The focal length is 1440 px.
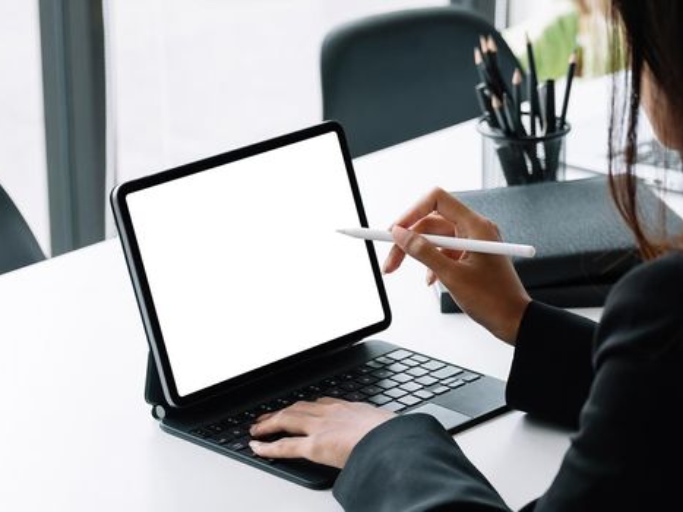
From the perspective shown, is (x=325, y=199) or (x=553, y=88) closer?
(x=325, y=199)

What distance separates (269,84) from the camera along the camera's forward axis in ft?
12.4

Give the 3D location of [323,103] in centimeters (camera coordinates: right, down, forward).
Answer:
(-3, -27, 259)

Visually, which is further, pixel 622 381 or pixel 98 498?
pixel 98 498

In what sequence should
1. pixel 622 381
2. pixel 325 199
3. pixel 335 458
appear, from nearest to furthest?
1. pixel 622 381
2. pixel 335 458
3. pixel 325 199

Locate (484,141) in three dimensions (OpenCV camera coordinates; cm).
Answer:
(18, -15, 184)

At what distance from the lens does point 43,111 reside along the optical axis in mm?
2936

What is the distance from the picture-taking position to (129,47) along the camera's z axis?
131 inches

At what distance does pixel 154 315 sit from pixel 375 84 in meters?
1.44

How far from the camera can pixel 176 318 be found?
128 cm

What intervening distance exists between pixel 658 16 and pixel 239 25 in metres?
2.89

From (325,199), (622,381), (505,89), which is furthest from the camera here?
(505,89)

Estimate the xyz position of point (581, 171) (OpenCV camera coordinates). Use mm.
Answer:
(340, -119, 2054)

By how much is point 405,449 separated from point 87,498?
0.88ft

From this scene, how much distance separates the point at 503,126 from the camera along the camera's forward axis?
1.82 metres

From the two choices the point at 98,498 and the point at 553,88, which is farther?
the point at 553,88

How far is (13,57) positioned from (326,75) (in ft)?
2.65

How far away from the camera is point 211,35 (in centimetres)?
354

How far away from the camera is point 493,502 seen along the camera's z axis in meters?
1.04

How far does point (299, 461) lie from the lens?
1.21 meters

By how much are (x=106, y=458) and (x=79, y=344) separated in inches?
11.2

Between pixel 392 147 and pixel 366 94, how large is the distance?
0.22m

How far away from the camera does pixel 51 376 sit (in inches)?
56.0
